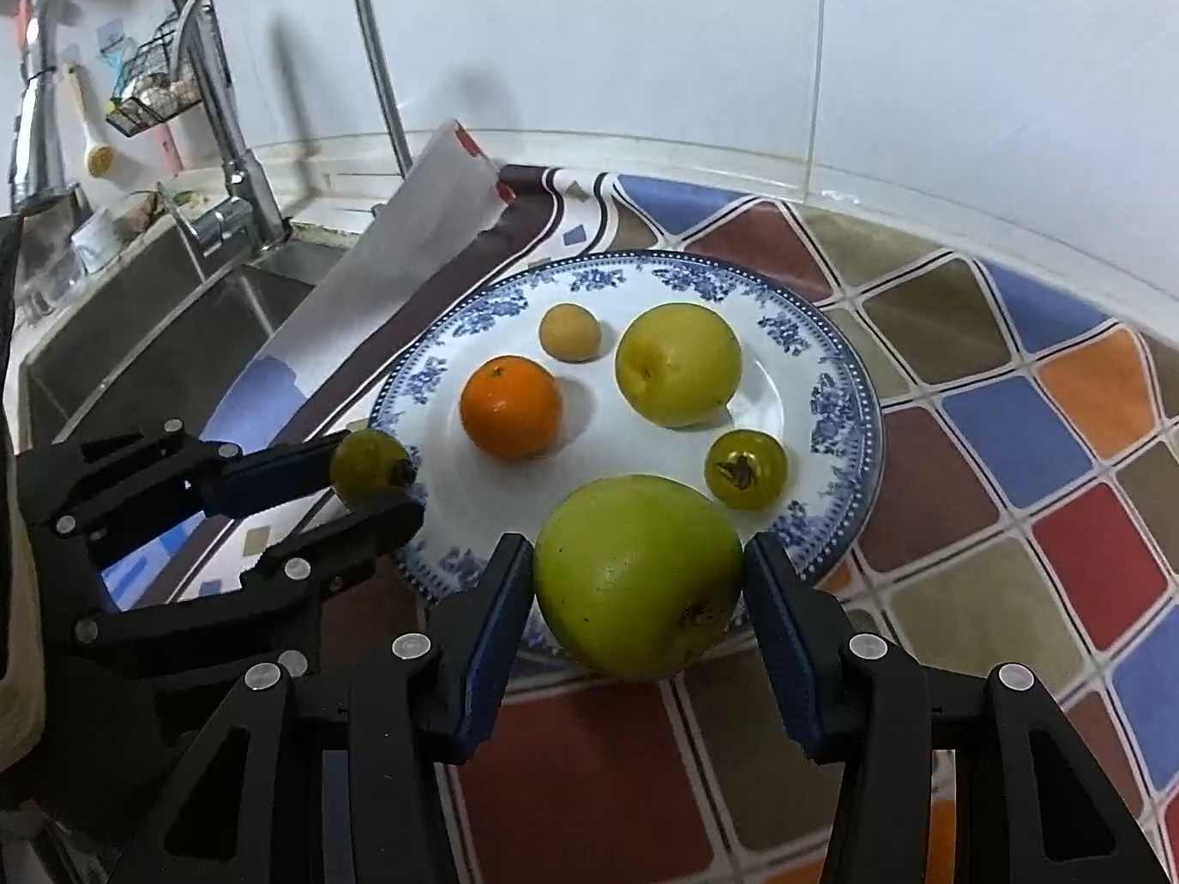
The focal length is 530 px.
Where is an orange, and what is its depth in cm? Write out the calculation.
Location: (509, 402)
Edges: (494, 358), (526, 455)
Span in pixels = sqrt((526 - 494)**2 + (455 - 358)**2) = 102 px
Actual span ~ 4.0 cm
Distance = focal length * actual span / span in pixels = 530 * 4.0 / 102 = 20.8 cm
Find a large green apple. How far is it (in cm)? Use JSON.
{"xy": [638, 561], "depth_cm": 10.0}
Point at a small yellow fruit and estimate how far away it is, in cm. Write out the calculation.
Location: (571, 336)
Edges: (538, 333), (600, 333)
Span in pixels = 600 - 538 = 62 px
Actual span ~ 2.9 cm
Distance = focal length * actual span / span in pixels = 530 * 2.9 / 62 = 24.8 cm
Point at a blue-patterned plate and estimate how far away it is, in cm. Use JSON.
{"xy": [804, 390], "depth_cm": 22.3}
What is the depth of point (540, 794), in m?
0.13
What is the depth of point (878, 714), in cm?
5.7
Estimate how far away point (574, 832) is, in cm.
11.8
